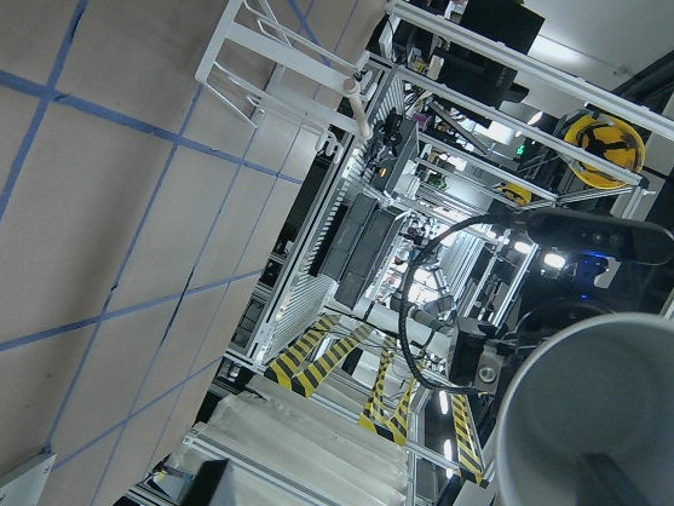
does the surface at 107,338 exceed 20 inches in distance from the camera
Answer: Yes
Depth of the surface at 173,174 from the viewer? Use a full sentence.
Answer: In camera coordinates, the surface at 173,174 has a depth of 28.2 inches.
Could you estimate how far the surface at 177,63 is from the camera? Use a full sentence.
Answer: From where the picture was taken, the surface at 177,63 is about 23.8 inches away.
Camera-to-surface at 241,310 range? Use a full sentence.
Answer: In camera coordinates, the surface at 241,310 has a depth of 54.4 inches.
